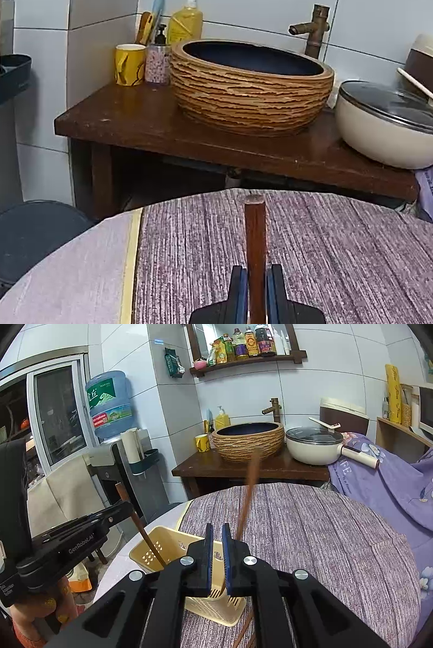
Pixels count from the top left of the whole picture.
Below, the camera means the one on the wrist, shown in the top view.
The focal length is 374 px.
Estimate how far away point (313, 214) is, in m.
0.563
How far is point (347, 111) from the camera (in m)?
0.763
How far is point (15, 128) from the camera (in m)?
0.793
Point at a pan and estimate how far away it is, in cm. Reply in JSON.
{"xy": [394, 130], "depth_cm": 69.7}
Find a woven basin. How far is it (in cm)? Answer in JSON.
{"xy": [253, 87], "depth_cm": 69.2}
